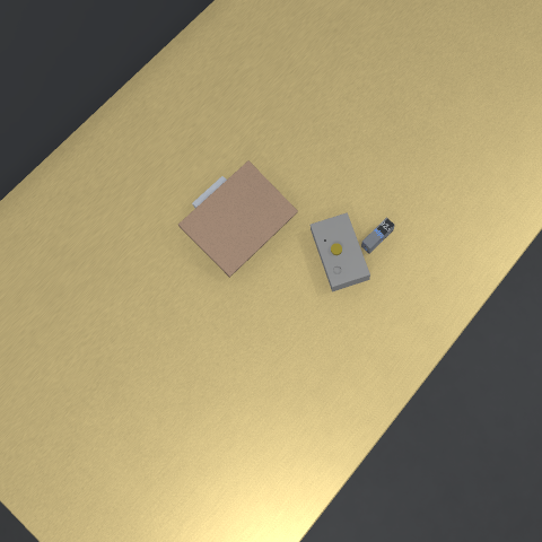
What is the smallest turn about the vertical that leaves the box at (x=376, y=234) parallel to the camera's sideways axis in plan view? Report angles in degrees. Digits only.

44

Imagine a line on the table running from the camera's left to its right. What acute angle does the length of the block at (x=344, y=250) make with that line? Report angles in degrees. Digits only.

73

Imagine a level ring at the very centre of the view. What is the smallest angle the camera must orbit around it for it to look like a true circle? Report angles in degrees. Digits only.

18

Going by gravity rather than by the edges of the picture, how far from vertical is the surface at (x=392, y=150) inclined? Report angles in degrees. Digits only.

90

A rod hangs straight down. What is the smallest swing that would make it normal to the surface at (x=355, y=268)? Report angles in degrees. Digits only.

0

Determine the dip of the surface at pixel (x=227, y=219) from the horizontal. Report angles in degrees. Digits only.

16

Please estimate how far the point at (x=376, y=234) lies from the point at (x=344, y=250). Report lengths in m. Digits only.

0.065

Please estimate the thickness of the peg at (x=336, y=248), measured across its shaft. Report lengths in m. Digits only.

0.021

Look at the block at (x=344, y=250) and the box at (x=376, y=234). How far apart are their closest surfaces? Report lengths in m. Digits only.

0.007

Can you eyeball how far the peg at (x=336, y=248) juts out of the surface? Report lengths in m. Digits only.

0.007

